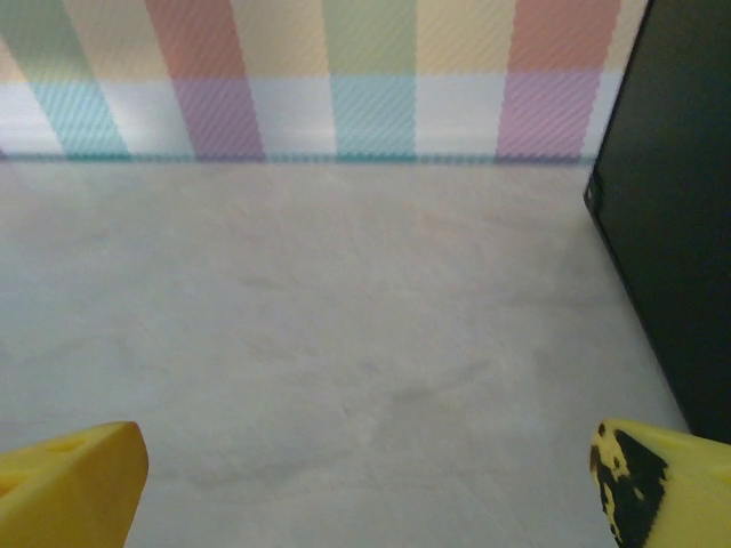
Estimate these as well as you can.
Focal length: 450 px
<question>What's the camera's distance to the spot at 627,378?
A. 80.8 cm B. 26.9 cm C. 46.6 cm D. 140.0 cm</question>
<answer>B</answer>
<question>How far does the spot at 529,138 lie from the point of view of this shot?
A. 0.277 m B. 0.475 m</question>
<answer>B</answer>
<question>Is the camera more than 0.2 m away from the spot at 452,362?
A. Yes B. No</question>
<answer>A</answer>
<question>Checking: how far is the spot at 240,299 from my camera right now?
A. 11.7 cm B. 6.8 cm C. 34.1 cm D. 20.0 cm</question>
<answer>C</answer>
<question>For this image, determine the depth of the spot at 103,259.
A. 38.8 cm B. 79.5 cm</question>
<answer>A</answer>
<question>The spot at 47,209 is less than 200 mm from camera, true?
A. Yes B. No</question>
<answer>B</answer>
